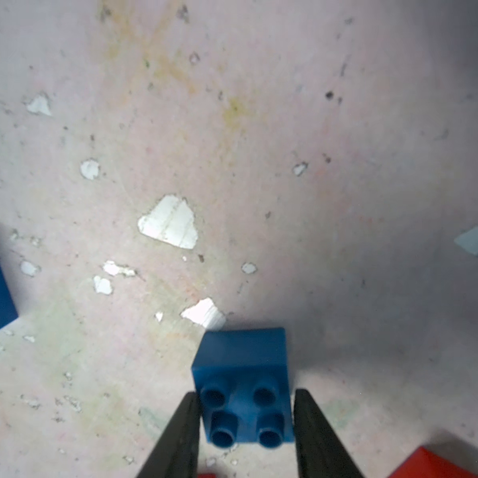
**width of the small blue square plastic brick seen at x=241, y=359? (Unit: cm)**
~2.9 cm

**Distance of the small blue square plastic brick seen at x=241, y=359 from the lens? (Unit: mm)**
~88 mm

